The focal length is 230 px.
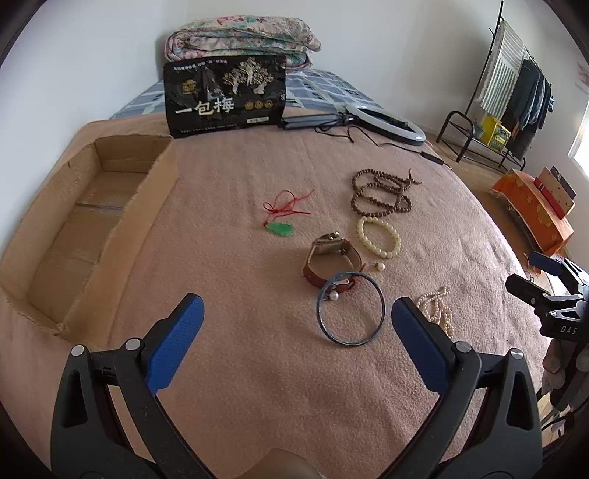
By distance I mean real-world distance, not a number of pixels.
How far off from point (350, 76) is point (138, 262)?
177.5cm

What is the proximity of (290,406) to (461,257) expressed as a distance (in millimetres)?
304

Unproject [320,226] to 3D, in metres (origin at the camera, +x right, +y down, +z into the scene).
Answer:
(0.029, -0.006, 0.263)

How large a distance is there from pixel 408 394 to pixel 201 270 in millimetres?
227

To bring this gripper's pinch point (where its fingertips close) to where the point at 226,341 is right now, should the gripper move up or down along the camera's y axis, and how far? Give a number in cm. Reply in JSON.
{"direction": "down", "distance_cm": 5.4}

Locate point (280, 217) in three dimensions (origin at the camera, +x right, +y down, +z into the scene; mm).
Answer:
(-17, -17, 264)

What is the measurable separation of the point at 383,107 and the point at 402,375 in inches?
77.47

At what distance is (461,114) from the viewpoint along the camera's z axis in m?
1.282

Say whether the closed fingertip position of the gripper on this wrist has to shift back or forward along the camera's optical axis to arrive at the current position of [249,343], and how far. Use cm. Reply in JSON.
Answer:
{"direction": "forward", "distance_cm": 3.5}

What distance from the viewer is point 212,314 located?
0.176 m

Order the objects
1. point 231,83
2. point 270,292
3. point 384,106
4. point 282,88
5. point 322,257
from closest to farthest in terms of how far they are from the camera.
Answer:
point 270,292
point 322,257
point 231,83
point 282,88
point 384,106

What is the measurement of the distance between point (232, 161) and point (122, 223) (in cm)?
20.8

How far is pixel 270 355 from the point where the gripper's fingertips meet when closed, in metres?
0.074

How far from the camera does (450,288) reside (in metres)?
0.233

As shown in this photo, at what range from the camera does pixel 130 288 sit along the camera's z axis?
171 millimetres

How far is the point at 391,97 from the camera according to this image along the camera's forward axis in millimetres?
1530

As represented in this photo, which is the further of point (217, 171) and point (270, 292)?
point (217, 171)

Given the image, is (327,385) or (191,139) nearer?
(327,385)

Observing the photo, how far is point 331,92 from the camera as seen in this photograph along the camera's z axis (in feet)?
2.658

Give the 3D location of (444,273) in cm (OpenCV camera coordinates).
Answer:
(19.6, 5.4, 24.8)

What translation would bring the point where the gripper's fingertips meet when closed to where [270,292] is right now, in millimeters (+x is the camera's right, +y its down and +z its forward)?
(-23, 20, 69)

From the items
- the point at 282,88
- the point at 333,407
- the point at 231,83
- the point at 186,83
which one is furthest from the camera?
the point at 282,88

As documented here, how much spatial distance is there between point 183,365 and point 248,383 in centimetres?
5.4

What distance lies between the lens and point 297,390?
146 millimetres

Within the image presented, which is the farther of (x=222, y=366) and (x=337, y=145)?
(x=337, y=145)

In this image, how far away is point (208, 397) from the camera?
0.130 metres

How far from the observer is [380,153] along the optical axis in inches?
17.12
